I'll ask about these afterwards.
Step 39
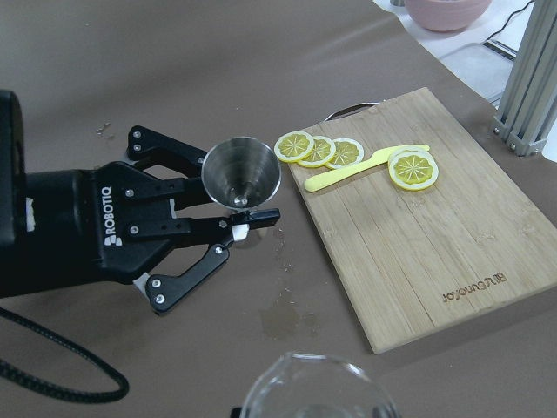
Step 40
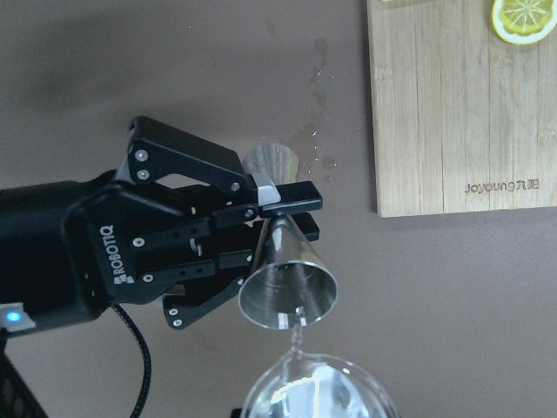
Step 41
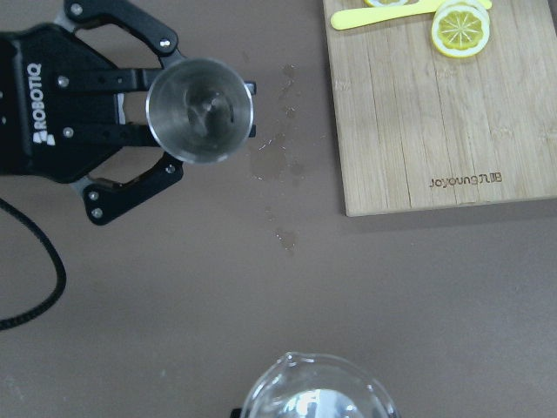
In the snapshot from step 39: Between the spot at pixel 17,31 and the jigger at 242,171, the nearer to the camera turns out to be the jigger at 242,171.
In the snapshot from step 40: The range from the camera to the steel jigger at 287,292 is 19.6 cm.
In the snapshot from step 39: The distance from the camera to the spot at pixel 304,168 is 54.3 cm.
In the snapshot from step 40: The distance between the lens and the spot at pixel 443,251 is 43.3 cm.
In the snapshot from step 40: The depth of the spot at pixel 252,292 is 18.9 cm.
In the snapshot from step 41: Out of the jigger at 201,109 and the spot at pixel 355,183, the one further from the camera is the spot at pixel 355,183.
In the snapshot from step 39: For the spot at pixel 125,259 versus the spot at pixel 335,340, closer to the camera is the spot at pixel 125,259.
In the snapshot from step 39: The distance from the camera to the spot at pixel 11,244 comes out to 18.8 cm.
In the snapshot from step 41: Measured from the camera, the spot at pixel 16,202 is 47.4 cm away.
